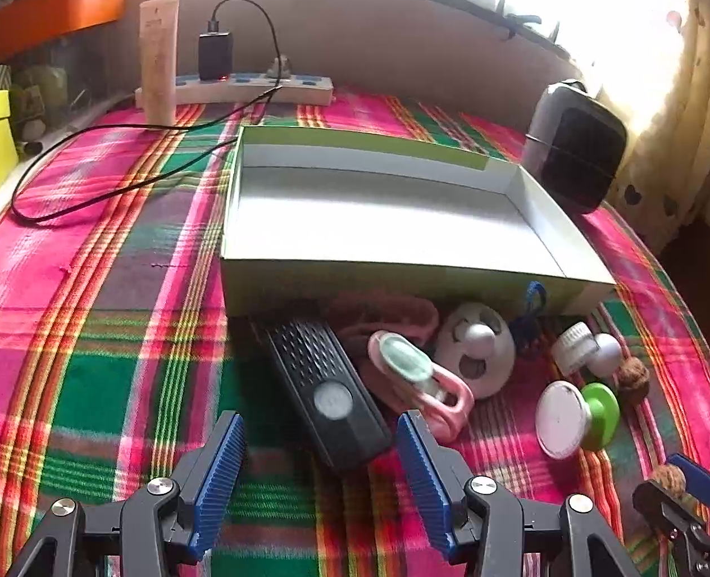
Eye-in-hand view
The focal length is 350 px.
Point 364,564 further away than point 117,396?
no
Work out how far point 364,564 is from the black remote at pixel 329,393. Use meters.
0.063 metres
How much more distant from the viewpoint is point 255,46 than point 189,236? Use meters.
0.264 metres
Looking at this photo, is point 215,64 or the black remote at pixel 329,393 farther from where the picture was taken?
point 215,64
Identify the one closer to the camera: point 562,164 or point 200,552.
point 200,552
